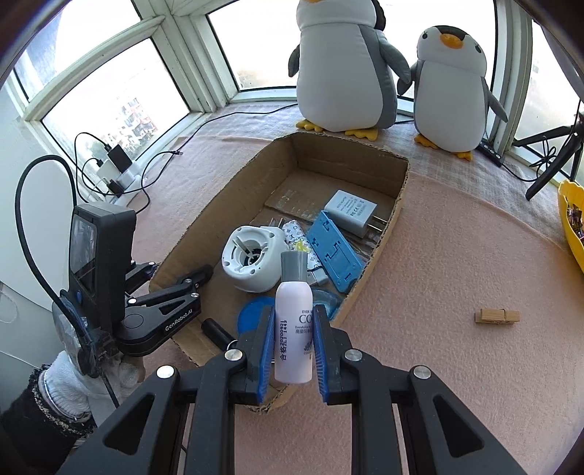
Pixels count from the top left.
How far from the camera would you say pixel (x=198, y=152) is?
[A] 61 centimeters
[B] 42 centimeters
B
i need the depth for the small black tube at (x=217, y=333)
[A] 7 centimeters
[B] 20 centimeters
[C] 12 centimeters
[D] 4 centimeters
B
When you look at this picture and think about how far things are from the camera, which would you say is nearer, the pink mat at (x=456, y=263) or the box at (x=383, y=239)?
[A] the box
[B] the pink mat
A
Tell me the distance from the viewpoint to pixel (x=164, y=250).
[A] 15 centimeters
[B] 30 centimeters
B
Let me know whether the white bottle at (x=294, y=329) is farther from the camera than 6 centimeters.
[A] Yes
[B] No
A
